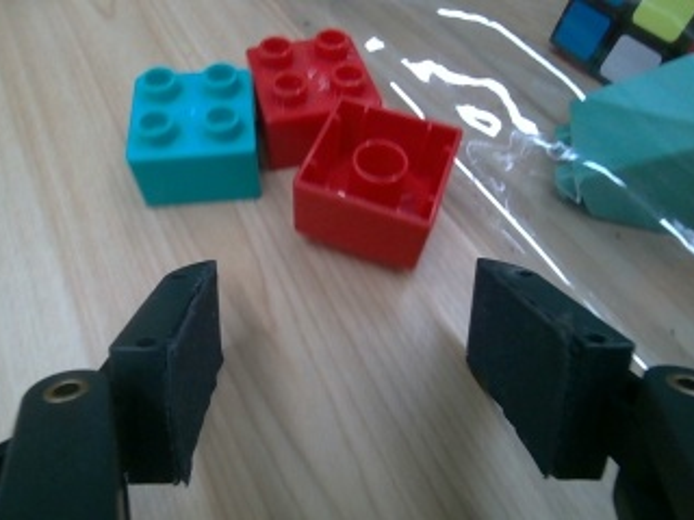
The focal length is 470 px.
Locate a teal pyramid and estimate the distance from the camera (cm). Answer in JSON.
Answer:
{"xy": [649, 163], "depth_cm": 11.6}

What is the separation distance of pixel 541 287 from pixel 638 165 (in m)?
0.058

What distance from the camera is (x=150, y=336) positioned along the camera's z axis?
0.063m

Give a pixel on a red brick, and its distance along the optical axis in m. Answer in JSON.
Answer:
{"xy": [313, 66], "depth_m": 0.130}

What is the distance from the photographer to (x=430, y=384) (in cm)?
10.6

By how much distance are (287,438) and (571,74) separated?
148 mm

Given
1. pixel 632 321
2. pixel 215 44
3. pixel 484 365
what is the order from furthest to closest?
pixel 215 44 > pixel 632 321 > pixel 484 365

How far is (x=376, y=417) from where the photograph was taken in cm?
10.1

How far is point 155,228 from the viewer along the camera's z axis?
0.396 feet

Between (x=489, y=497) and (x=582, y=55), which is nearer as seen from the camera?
(x=489, y=497)

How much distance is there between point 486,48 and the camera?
0.169m

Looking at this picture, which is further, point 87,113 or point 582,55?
point 582,55

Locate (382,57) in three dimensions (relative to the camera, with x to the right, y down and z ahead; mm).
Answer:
(12, -69, 163)

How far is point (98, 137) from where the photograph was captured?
0.445 ft

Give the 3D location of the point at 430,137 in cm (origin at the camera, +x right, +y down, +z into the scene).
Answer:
(2.0, -2.9, 11.6)

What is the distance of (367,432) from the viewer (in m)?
0.099

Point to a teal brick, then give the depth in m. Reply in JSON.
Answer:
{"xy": [194, 133], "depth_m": 0.113}

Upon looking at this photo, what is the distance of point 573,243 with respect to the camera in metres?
0.128

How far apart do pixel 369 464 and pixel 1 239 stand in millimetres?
108
